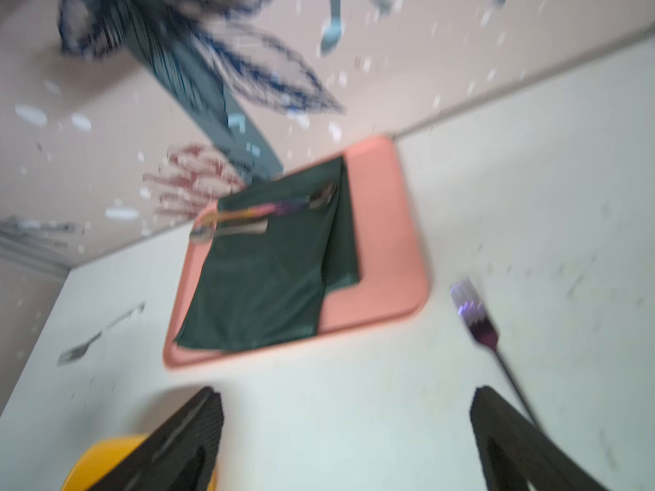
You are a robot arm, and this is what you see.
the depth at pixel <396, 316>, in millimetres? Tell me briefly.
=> The picture puts pixel <396, 316> at a depth of 292 mm.
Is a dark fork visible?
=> yes
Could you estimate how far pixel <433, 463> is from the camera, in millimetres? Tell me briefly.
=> The range from the camera to pixel <433, 463> is 227 mm.
